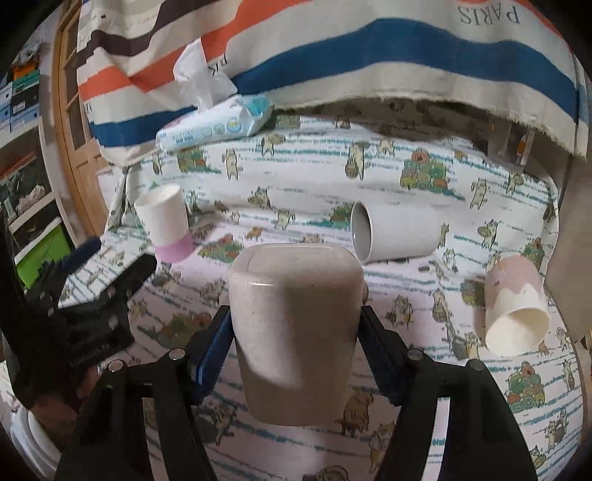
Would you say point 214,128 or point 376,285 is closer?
point 376,285

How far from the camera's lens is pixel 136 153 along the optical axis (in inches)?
14.98

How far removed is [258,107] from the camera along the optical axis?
1.057 feet

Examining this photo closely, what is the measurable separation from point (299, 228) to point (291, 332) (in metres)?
0.295

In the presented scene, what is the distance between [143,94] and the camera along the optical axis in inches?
12.38

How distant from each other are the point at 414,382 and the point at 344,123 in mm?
392

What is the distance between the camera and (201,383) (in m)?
0.065

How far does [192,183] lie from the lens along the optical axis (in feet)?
1.306

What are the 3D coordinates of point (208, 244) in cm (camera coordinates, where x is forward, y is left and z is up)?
(35.5, 14.3, 0.7)

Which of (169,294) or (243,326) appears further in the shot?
(169,294)

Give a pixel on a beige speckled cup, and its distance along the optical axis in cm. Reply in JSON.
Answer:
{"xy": [296, 333], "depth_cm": 8.7}

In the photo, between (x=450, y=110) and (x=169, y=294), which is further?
(x=450, y=110)

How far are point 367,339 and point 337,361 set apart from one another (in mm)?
17

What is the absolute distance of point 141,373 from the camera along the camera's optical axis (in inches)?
2.43

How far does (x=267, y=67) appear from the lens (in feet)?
0.958

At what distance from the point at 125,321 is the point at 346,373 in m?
0.125

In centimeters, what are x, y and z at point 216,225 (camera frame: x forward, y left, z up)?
(39.6, 14.4, 4.3)

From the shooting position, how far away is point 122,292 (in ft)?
0.370
